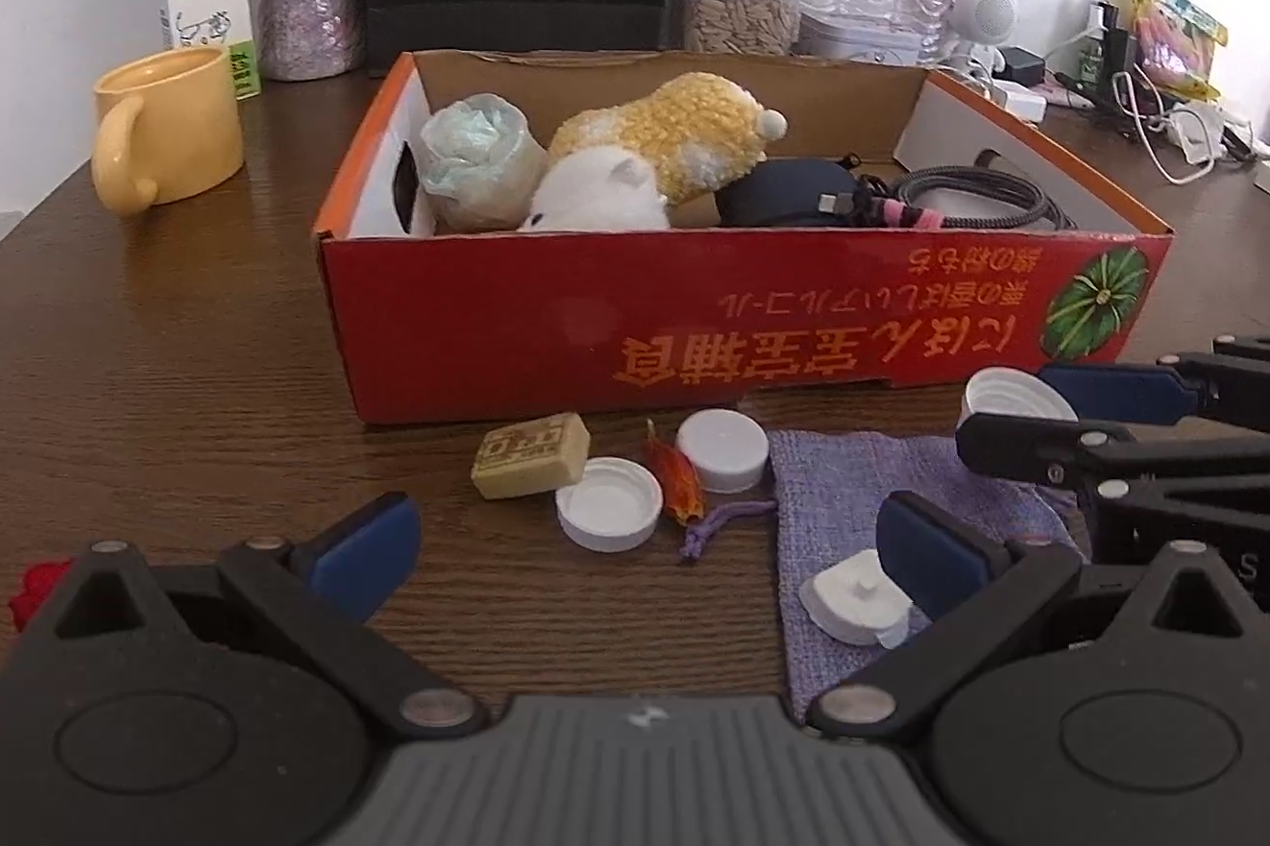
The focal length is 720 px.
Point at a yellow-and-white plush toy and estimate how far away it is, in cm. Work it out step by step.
Position in the image: (699, 129)
Opposite edges: (650, 94), (690, 200)
Size in the image = √((690 - 650)² + (200 - 94)²) = 113 px
Real size ≈ 5.1 cm
Depth = focal length × real size / size in the image = 720 × 5.1 / 113 = 32.5 cm
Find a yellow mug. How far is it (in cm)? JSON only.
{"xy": [171, 137], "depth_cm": 33.8}
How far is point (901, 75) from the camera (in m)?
0.421
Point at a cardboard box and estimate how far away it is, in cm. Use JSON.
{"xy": [449, 327], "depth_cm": 20.6}
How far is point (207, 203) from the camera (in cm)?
36.0
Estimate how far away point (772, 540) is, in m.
0.202
